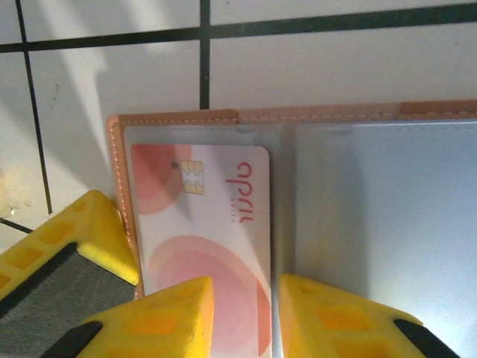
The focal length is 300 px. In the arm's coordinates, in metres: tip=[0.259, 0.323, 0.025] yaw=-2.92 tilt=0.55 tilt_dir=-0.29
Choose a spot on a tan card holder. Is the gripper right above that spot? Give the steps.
Tan card holder: pixel (179, 118)
Where the gripper would land: (250, 284)
Error right in the picture ≈ -0.027 m
Error up in the picture ≈ 0.053 m
Picture right, in the arm's axes = (cos(yaw), sin(yaw)) = (cos(-2.92), sin(-2.92)) = (-0.976, -0.220)
Picture up, in the arm's axes = (-sin(yaw), cos(yaw)) = (0.220, -0.976)
Move = error right × picture right + error up × picture up = -0.027 × (-0.976, -0.220) + 0.053 × (0.220, -0.976) = (0.038, -0.046) m
New position = tip + move = (0.259, 0.323) + (0.038, -0.046) = (0.297, 0.277) m
Length of the move = √(0.038² + (-0.046)²) = 0.060 m
Lined up (within 0.02 m)? 0.060 ≥ 0.02, so no
